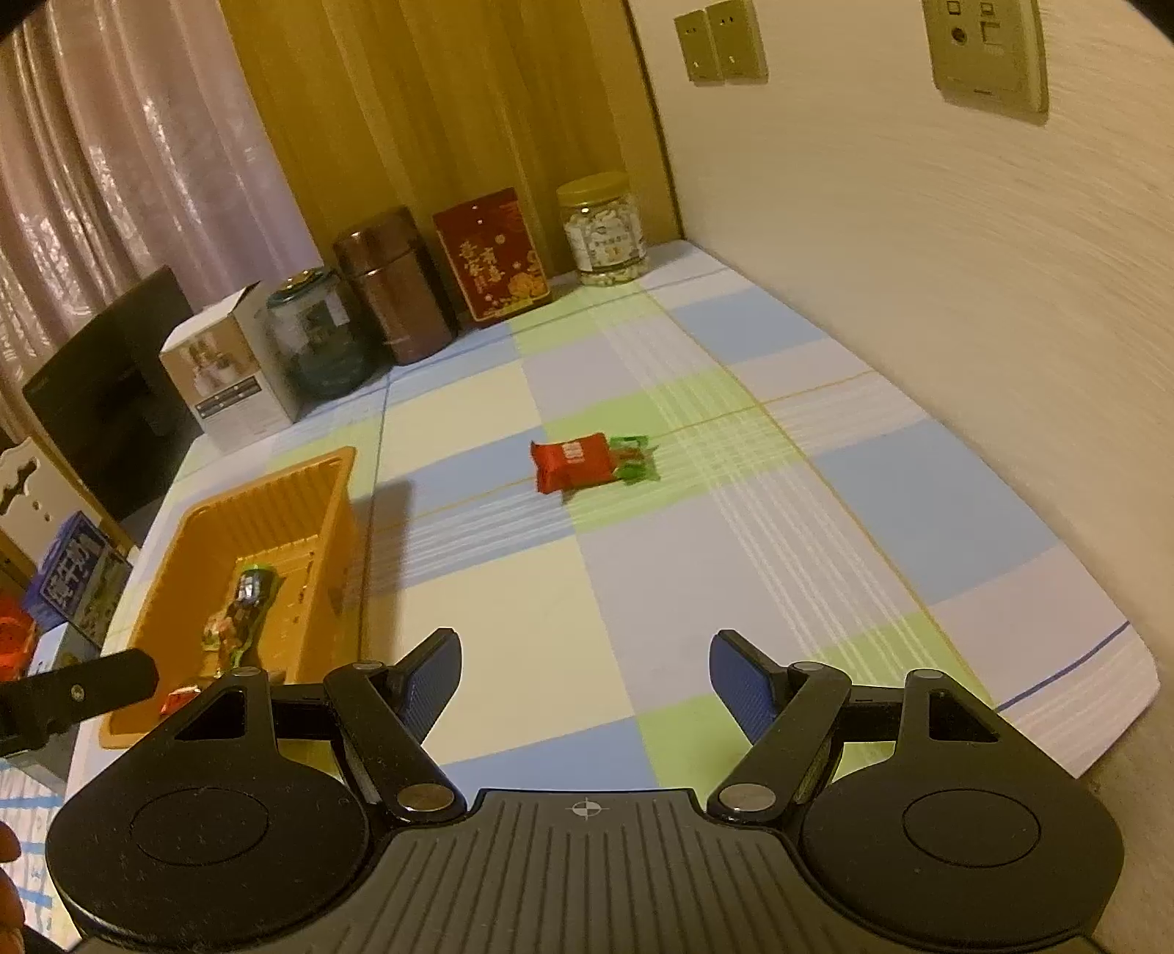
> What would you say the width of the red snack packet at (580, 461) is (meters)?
0.034 m
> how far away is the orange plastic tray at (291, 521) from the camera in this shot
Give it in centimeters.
45.9 cm
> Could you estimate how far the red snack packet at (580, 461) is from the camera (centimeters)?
40.1 cm
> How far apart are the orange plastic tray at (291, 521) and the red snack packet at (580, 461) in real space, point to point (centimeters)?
27.9 cm
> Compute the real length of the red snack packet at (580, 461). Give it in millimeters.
56 mm
